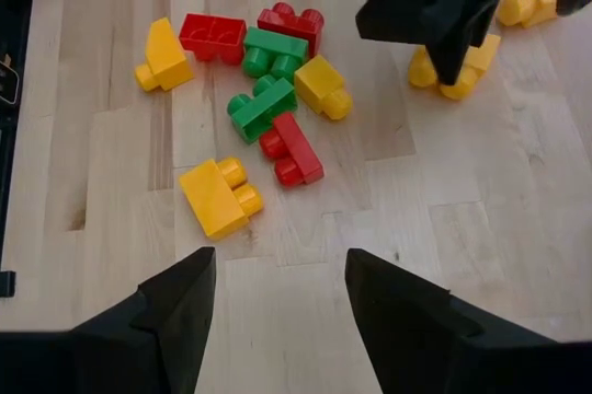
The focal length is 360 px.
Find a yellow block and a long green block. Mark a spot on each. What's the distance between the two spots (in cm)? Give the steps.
Yellow block: at (319, 82), depth ≈ 32.9 cm
Long green block: at (253, 113), depth ≈ 32.8 cm
Gap in the image plane ≈ 6.8 cm
Depth gap = 32.9 - 32.8 = 0.1 cm
Total distance = √(gap in the image plane² + depth gap²) = √(6.8² + 0.1²) = 6.8 cm
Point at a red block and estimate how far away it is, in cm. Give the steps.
Position in the image: (285, 146)
Edges: (273, 127), (306, 183)
Size in pixels = √((306 - 273)² + (183 - 127)²) = 65 px
Real size ≈ 6.0 cm
Distance from the camera = focal length × real size / size in pixels = 360 × 6.0 / 65 = 33.2 cm
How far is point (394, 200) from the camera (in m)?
0.320
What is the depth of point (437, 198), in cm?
31.5
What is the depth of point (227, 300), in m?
0.316
